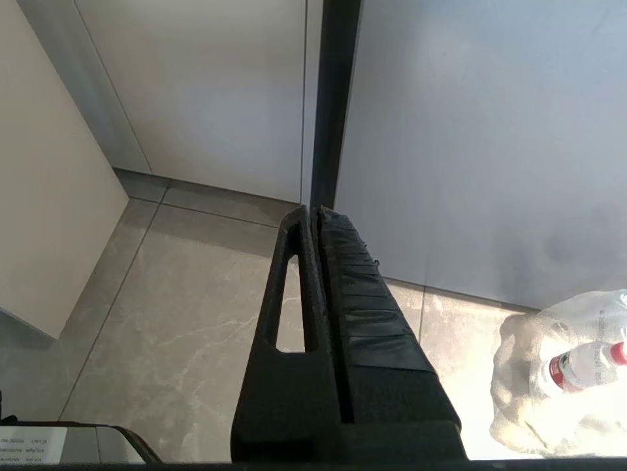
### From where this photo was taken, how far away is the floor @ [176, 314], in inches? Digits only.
31.2

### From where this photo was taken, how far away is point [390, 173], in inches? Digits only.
22.1

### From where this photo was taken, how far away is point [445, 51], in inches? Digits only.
15.6

